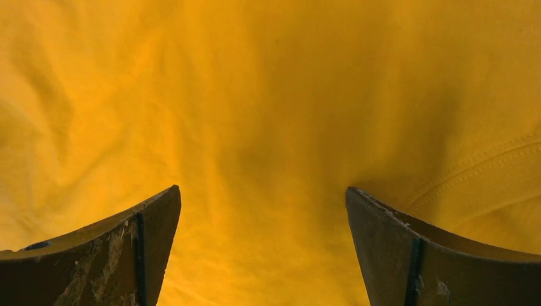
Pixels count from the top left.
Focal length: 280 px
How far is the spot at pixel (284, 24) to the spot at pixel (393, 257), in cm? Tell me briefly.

The 3D distance between the spot at pixel (284, 24) and the spot at pixel (393, 257) comes to 11.9cm.

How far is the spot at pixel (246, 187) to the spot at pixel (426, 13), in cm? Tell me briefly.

The 3D distance between the spot at pixel (246, 187) and the spot at pixel (426, 13) comes to 12.9cm.

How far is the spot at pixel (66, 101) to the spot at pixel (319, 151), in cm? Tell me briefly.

The 3D distance between the spot at pixel (66, 101) and the spot at pixel (319, 151) comes to 20.7cm.

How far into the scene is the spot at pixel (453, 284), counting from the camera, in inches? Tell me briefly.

Measured from the camera, the spot at pixel (453, 284) is 2.5in away.

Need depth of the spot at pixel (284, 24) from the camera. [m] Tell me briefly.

The spot at pixel (284, 24) has a depth from the camera of 0.142m.

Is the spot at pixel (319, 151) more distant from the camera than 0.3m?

Nope.

